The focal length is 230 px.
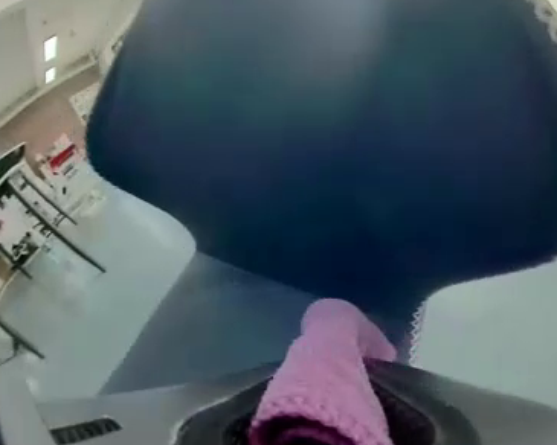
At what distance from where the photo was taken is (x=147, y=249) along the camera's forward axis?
1263 millimetres

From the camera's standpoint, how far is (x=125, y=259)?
1259 mm

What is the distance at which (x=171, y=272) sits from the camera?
3.484ft

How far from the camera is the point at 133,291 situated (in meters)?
1.045
